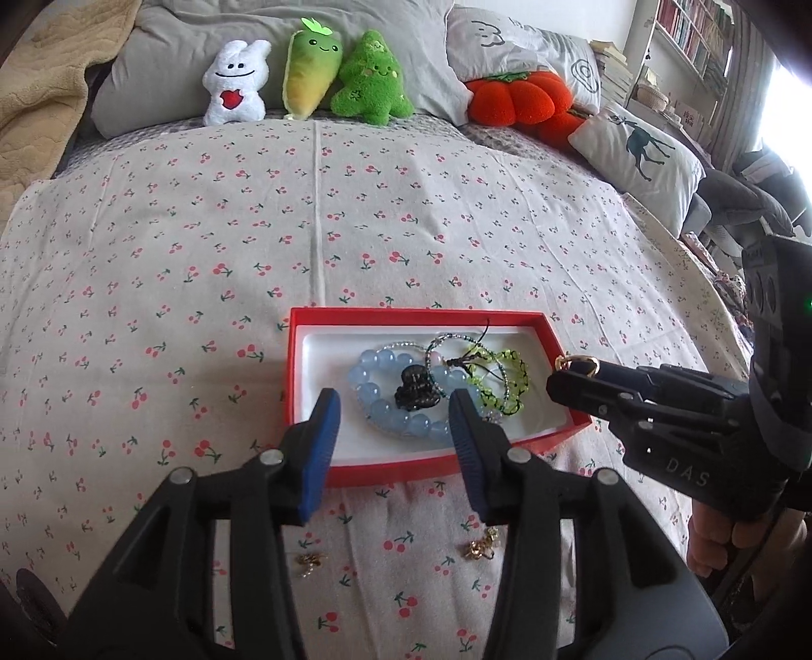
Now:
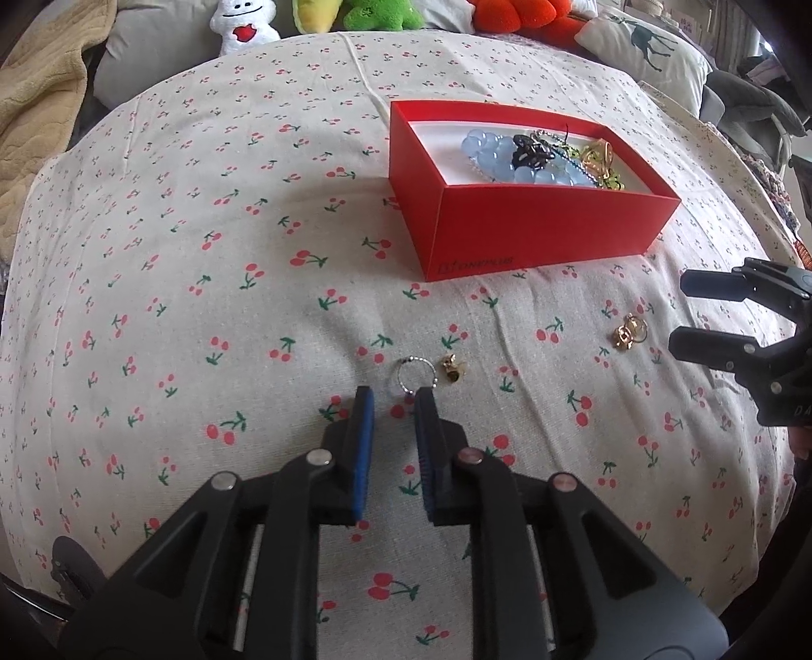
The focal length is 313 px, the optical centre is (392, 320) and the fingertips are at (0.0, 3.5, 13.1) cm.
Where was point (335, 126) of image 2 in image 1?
[263, 278]
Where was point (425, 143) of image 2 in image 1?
[312, 366]
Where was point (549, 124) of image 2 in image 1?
[468, 320]
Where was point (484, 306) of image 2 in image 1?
[338, 522]
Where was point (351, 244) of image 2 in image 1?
[242, 446]
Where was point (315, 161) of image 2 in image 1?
[234, 327]
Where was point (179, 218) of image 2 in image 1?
[118, 355]
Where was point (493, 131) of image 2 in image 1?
[396, 340]
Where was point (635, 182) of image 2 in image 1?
[539, 400]
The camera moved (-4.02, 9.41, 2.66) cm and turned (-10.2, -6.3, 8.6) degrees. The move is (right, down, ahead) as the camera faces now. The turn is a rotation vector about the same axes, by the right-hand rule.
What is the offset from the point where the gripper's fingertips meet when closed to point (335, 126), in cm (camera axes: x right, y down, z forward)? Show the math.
Match in image 1: (263, 278)
Lens distortion: too large to triangulate
Estimated depth ≈ 21.6 cm
Right of the camera ≈ -4.6 cm
Down from the camera ≈ -15.7 cm
Offset = (right, down, depth) - fingertips = (-4.6, -15.7, 21.6) - (0.0, 3.5, 13.1) = (-4.6, -19.2, 8.5) cm
If I closed now, would that point be between the fingertips? no
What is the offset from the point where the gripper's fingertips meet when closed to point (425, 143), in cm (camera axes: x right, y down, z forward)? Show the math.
Match in image 1: (312, 366)
Lens distortion: too large to triangulate
Estimated depth ≈ 15.2 cm
Right of the camera ≈ 1.8 cm
Down from the camera ≈ -9.7 cm
Offset = (right, down, depth) - fingertips = (1.8, -9.7, 15.2) - (0.0, 3.5, 13.1) = (1.8, -13.2, 2.1) cm
If I closed now, would that point be between the fingertips? no
